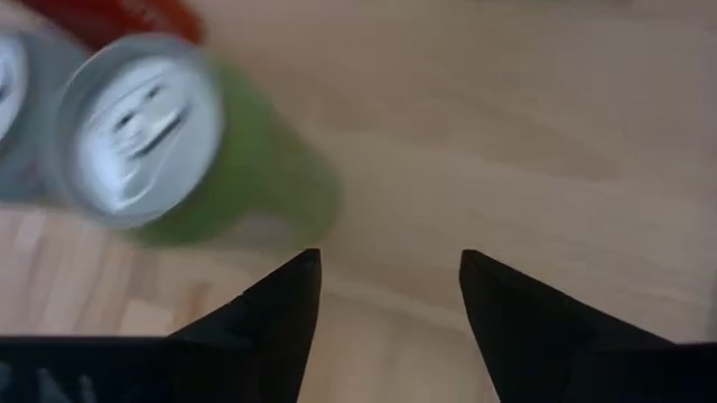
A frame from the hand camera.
State the lateral offset of the green can with respect to the gripper tips. (Unit: mm) Digits only. Count left as positive. -> 57
What's the distance from my viewpoint to the green can (mm)? Digits only. -> 93
To center the gripper's aim on the green can, which vertical direction in the camera picture? -> up
